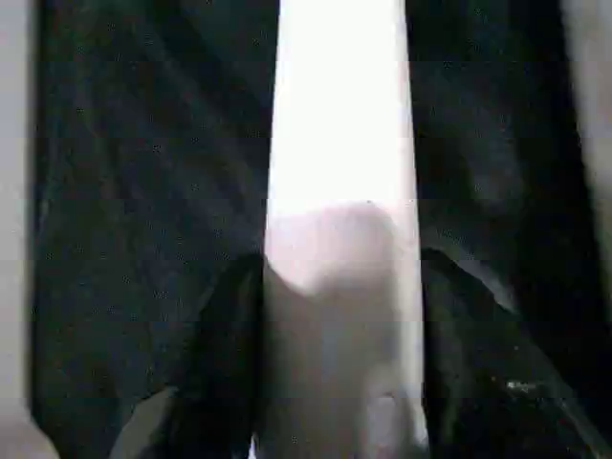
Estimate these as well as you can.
When you look at this picture and think about how far things are from the camera, which would you say is nearer, the table leg at column 338, row 143 or point column 144, row 207?

table leg at column 338, row 143

Between point column 104, row 73 and point column 360, row 64, which is further from where the shot was taken?

point column 104, row 73

Give the depth of point column 298, row 132 relative to the camera. (Unit: cm) Digits only.

9.3

Report the point-to-point distance between the table leg at column 338, row 143 and point column 300, row 223. (Unit: cm) Digits only.

2.1

Find which of point column 369, row 42 and point column 164, row 93 lies farther from the camera.

point column 164, row 93

